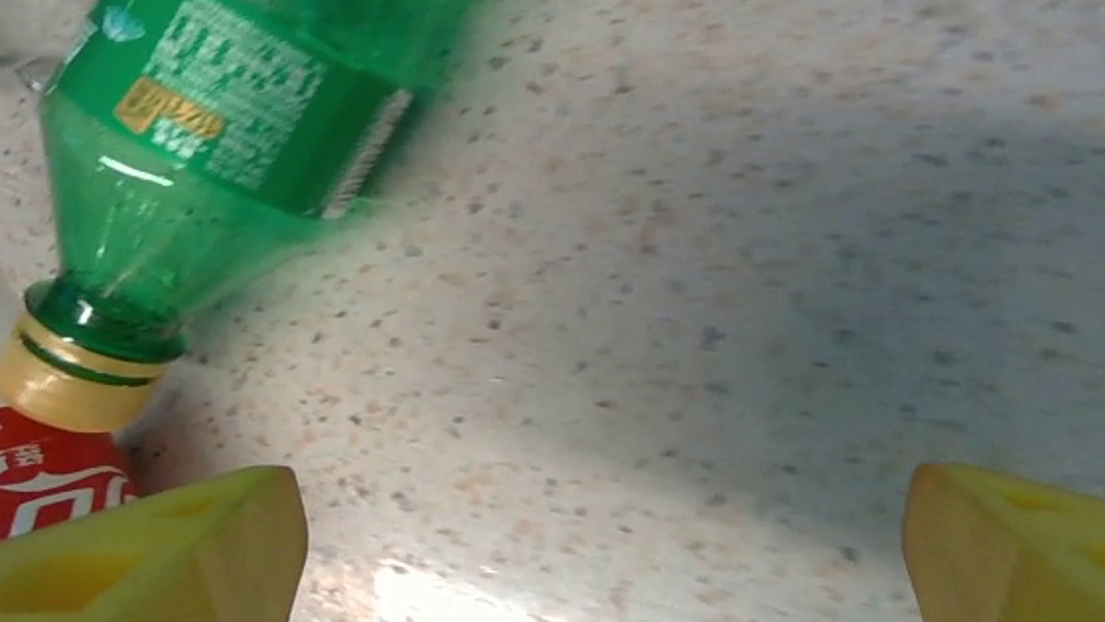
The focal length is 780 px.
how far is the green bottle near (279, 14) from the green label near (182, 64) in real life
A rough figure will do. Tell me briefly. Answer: About 2 centimetres, straight-line.
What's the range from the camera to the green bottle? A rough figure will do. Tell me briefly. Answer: Approximately 14 centimetres.
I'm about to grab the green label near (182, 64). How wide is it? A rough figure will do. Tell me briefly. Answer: Looks like 3 centimetres.
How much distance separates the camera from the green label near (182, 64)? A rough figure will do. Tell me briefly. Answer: Around 13 centimetres.
